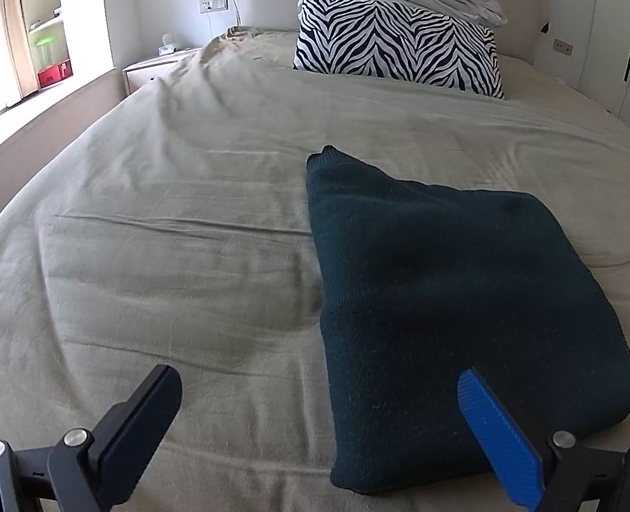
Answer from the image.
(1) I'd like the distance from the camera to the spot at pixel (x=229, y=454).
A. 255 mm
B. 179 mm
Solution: B
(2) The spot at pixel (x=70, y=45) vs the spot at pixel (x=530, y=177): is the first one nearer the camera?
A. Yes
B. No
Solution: B
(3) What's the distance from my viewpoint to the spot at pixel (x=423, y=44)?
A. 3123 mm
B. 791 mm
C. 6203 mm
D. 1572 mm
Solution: B
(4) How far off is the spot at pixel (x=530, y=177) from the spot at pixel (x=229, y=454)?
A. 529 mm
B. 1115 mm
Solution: A
